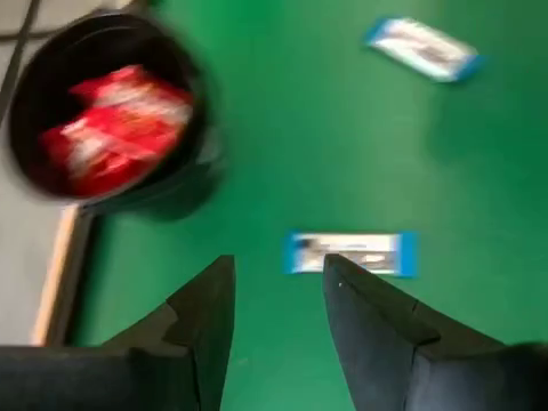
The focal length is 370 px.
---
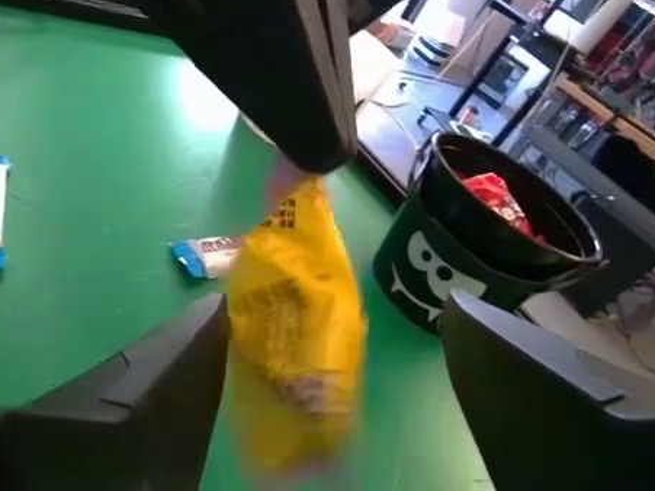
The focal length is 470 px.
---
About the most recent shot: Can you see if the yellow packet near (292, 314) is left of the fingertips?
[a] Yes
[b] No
[a] Yes
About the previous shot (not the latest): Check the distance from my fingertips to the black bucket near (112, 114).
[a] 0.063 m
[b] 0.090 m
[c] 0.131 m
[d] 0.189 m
[d] 0.189 m
